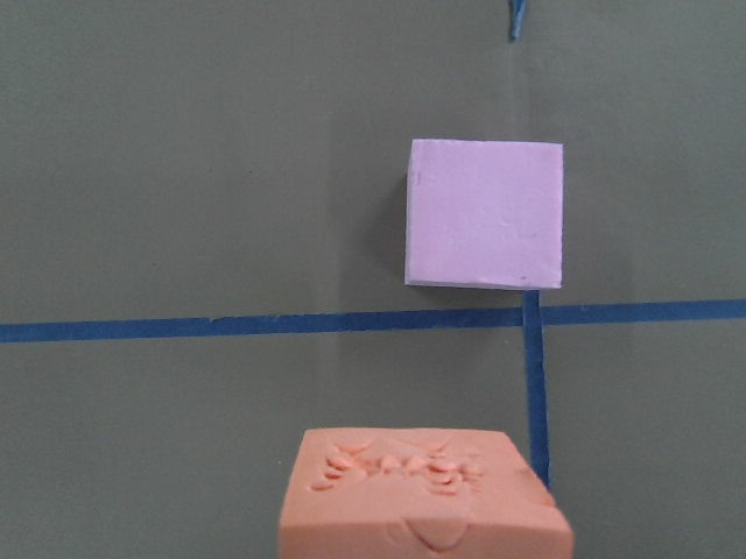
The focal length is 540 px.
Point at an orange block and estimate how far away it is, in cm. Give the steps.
Pixel: (374, 494)
Endpoints: (287, 493), (548, 493)
Apparent size = 548 - 287 = 261 px
Physical size ≈ 5.8 cm
Distance = focal length * physical size / apparent size = 540 * 5.8 / 261 = 12.0 cm
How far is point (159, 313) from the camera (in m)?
0.28
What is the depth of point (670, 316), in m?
0.28
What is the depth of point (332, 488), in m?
0.12
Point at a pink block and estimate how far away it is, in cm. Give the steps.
Pixel: (483, 198)
Endpoints: (407, 212), (561, 216)
Apparent size = sqrt((561 - 407)^2 + (216 - 212)^2) = 154 px
Physical size ≈ 6.3 cm
Distance = focal length * physical size / apparent size = 540 * 6.3 / 154 = 22.1 cm
